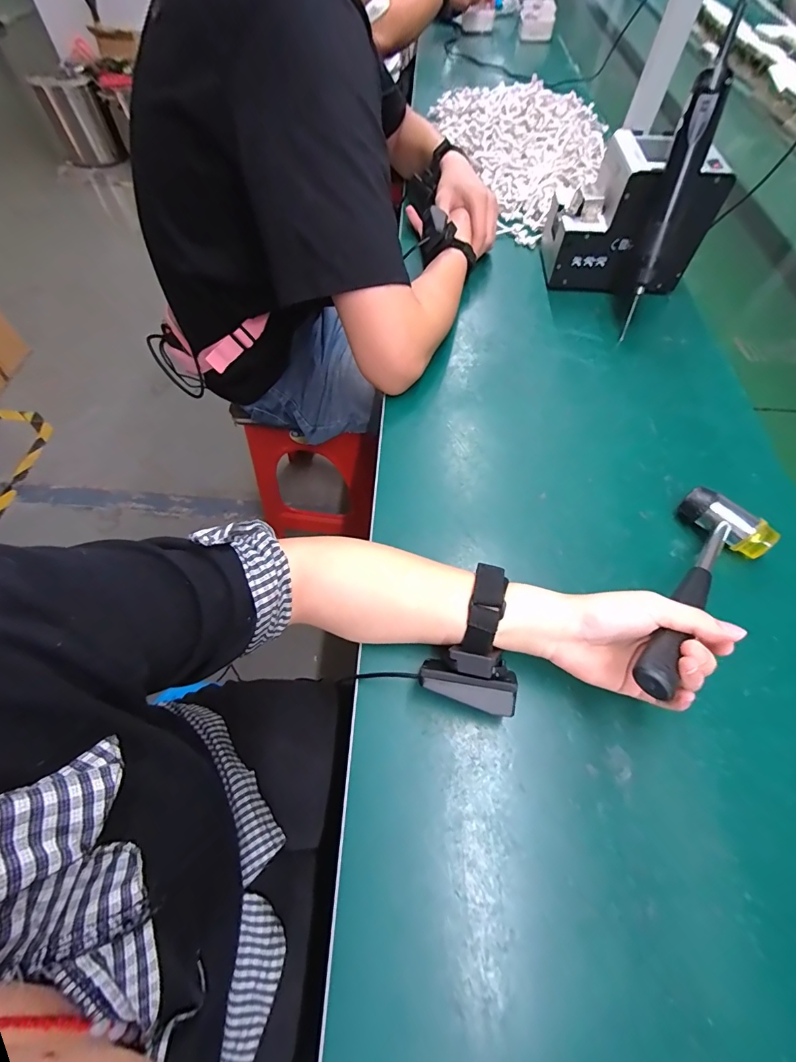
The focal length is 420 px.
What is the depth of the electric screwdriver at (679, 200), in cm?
49.9
